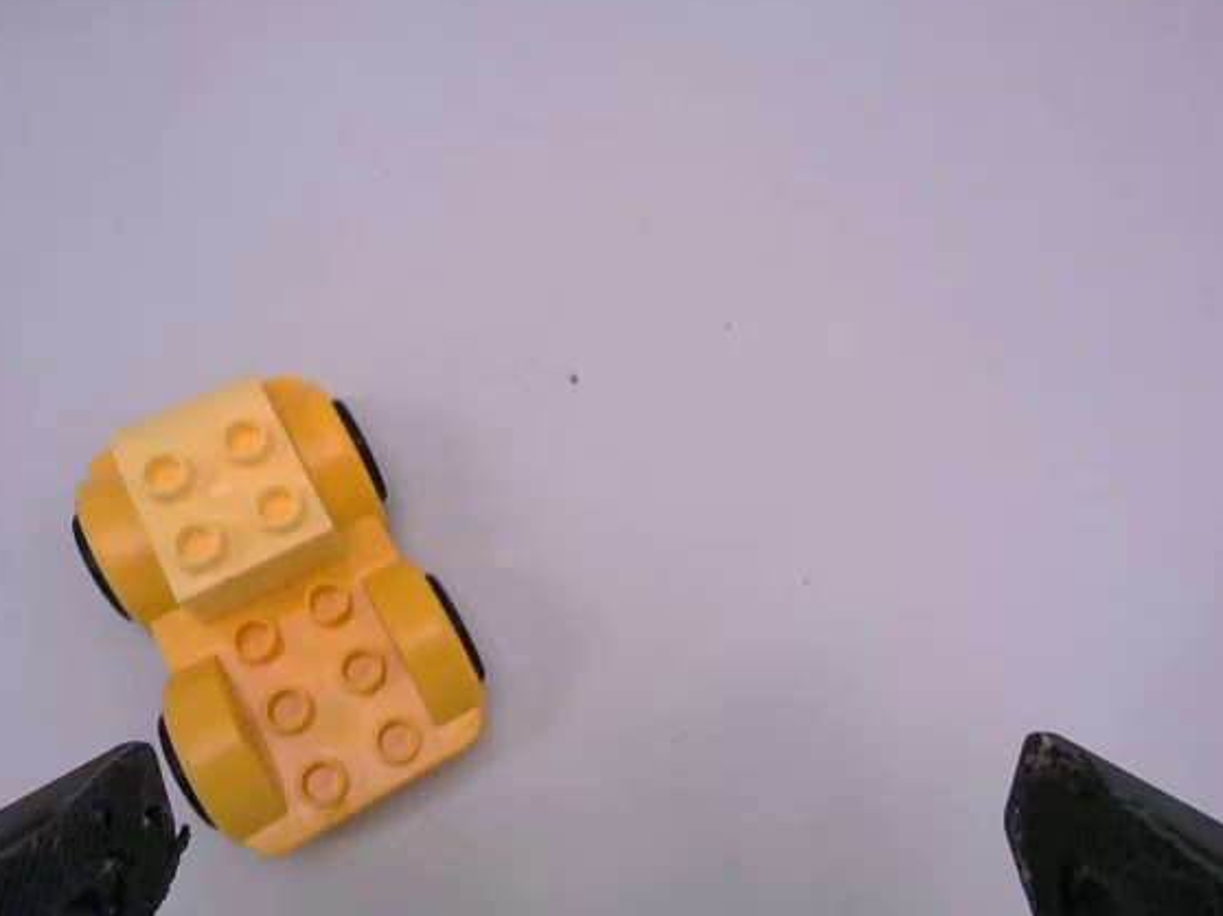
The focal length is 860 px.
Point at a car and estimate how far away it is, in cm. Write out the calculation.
Position in the image: (301, 638)
Opposite edges: (162, 410), (374, 803)
Size in pixels = √((374 - 162)² + (803 - 410)²) = 447 px
Physical size ≈ 8.9 cm
Distance from the camera = focal length × physical size / size in pixels = 860 × 8.9 / 447 = 17.1 cm
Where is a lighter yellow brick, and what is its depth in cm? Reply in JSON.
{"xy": [224, 491], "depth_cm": 16.7}
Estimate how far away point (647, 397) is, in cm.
23.2
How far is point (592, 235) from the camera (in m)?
0.25
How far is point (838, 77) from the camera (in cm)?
28.8
